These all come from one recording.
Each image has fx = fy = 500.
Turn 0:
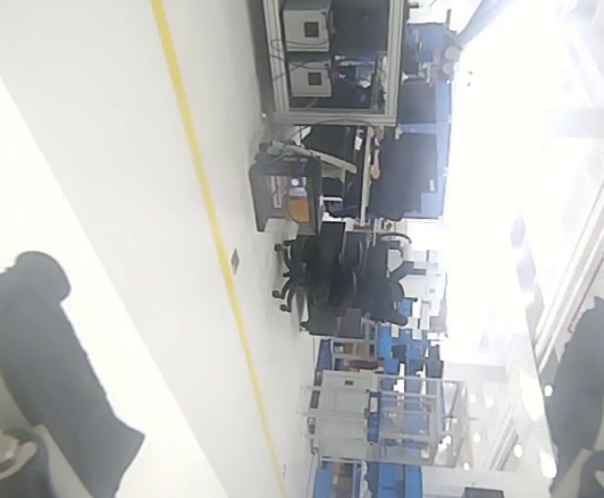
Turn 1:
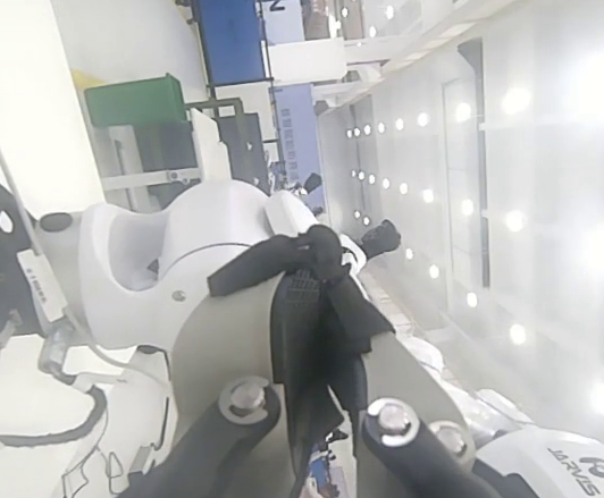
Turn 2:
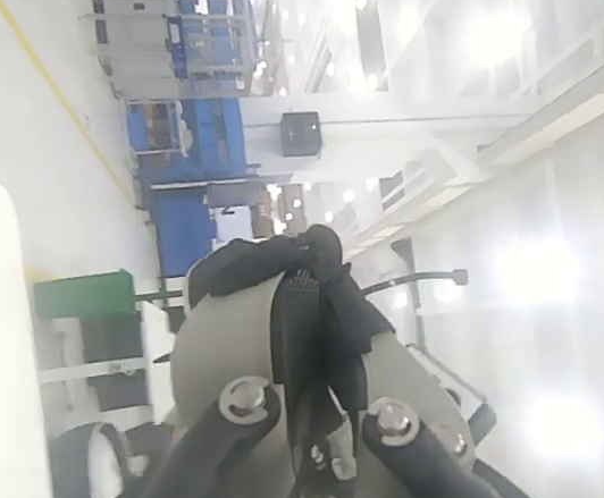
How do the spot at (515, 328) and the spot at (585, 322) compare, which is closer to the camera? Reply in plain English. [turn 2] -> It looks like the spot at (585, 322) is nearer.
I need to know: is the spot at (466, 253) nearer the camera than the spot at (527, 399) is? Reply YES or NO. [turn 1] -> NO.
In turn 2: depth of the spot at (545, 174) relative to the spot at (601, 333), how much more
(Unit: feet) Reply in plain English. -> Close to 2.2 feet.
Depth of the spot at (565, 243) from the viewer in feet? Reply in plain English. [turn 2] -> 12.6 feet from the camera.
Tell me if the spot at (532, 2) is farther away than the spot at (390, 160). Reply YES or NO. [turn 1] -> NO.
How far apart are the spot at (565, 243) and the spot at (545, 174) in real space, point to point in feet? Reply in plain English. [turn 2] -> About 2.1 feet apart.
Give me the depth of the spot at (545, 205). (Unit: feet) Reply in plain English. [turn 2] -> The camera is 13.6 feet from the spot at (545, 205).
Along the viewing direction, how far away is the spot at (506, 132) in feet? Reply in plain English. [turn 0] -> Roughly 20.6 feet from the viewpoint.
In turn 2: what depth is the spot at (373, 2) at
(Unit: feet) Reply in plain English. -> Maybe 21.9 feet.
